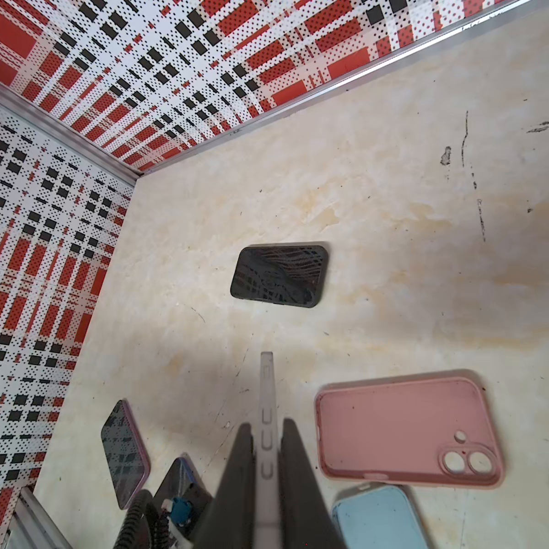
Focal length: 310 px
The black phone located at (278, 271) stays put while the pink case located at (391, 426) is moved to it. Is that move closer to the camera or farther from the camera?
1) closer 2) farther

2

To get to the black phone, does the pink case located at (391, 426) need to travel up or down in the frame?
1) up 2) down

1

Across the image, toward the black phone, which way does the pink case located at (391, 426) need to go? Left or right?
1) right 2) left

2

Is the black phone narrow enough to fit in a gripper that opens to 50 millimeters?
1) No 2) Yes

1

